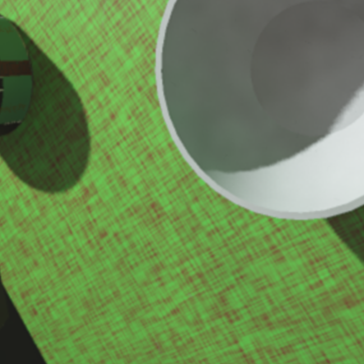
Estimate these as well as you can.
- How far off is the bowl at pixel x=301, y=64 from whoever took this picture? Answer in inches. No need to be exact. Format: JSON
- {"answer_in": 8}
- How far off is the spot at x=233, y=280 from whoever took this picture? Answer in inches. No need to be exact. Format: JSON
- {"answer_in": 10}
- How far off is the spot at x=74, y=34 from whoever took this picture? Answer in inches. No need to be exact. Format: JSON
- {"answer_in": 11}
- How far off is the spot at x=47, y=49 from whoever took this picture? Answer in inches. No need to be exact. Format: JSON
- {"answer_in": 11}
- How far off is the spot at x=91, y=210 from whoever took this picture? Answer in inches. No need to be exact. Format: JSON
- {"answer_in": 12}
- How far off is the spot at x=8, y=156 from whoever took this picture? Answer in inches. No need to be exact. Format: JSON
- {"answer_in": 13}
